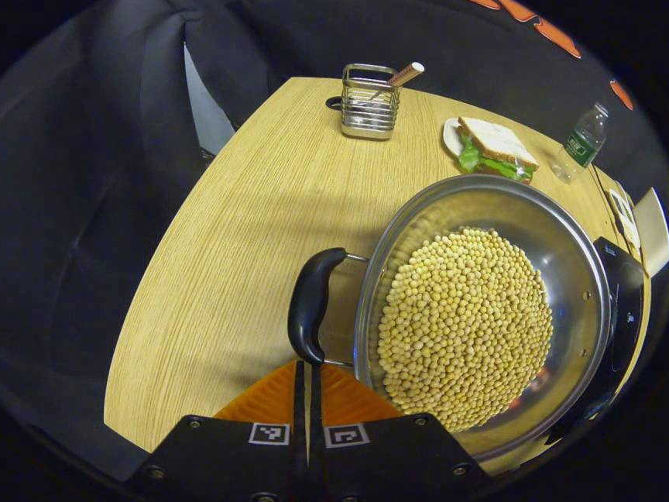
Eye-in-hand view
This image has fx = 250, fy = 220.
Euclidean distance point (314, 139) to the wooden table at (242, 256) ... 8.4 in
point (469, 352) range from camera ... 6.9 in
camera range to the wooden table at (242, 256) ... 8.8 in
point (227, 327) camera depth ... 7.4 in
sensor-to-point (425, 318) distance ... 7.3 in
nearer to lens (point (149, 336) / point (314, 139)) ... Point (149, 336)
